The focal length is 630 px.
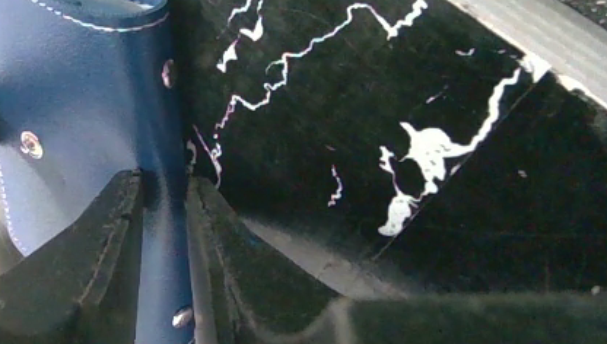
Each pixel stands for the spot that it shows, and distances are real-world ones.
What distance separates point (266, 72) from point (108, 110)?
0.039 metres

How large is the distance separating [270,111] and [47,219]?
94mm

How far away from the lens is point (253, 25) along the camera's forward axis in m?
0.115

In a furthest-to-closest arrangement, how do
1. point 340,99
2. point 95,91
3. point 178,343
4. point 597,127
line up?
point 178,343 > point 95,91 > point 340,99 > point 597,127

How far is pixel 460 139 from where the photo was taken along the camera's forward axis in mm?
101

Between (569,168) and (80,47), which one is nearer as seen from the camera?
(569,168)

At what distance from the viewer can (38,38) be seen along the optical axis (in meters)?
0.133

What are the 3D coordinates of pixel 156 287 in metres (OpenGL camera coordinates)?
(-0.038, -0.030, -0.162)

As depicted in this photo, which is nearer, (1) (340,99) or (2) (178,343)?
(1) (340,99)

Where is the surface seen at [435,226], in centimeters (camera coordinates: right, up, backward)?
(2.1, -0.9, -11.2)

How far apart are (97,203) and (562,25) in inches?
3.24

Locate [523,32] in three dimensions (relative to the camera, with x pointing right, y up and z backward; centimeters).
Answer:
(2.9, 1.9, -9.0)

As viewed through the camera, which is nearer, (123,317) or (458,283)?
(123,317)

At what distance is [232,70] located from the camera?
12.4 centimetres

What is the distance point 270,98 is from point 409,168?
1.15 inches

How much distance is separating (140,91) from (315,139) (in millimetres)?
38

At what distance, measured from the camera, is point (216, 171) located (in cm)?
14.3

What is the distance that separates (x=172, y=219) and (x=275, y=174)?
0.032 meters

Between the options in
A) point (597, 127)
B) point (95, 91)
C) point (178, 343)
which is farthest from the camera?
point (178, 343)

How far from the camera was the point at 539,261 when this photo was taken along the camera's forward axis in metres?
0.104

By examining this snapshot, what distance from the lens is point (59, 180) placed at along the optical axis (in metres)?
0.164

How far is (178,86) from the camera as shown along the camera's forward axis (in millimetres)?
137

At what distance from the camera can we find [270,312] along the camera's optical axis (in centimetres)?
7.3
